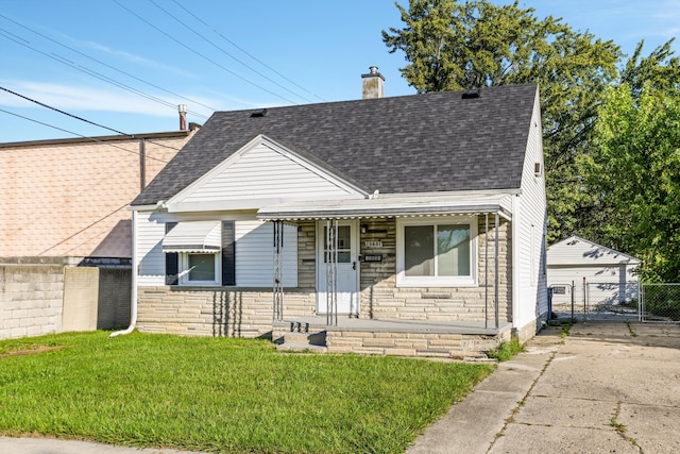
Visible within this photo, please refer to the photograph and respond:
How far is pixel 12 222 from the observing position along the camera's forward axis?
2392cm

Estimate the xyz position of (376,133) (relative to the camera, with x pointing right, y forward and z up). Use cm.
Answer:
(88, 1673, 224)

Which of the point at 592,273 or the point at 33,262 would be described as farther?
the point at 592,273

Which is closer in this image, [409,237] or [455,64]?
[409,237]

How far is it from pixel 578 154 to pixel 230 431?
3471 centimetres

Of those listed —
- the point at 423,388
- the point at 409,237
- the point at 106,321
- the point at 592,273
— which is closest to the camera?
the point at 423,388

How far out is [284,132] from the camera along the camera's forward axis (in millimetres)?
17781

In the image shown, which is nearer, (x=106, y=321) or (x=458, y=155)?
(x=458, y=155)

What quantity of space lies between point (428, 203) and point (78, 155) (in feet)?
48.3

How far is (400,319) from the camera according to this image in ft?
45.6

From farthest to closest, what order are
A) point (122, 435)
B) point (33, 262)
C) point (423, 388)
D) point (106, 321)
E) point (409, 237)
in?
1. point (33, 262)
2. point (106, 321)
3. point (409, 237)
4. point (423, 388)
5. point (122, 435)

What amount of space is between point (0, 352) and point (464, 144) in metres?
10.3

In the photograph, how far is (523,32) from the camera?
1373 inches

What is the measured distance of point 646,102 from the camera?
25250 mm

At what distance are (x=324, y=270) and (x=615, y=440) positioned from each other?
28.7ft

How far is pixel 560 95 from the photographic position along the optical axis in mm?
33188

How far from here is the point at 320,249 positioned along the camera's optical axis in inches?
585

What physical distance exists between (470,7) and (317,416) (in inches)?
1285

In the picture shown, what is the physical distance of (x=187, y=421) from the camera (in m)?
7.11

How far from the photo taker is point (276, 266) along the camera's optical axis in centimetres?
1493

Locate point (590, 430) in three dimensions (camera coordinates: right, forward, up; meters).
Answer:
(2.50, 7.00, -2.03)

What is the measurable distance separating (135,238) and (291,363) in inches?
273

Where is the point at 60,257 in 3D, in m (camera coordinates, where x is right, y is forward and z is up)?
(-8.29, 20.73, -0.91)
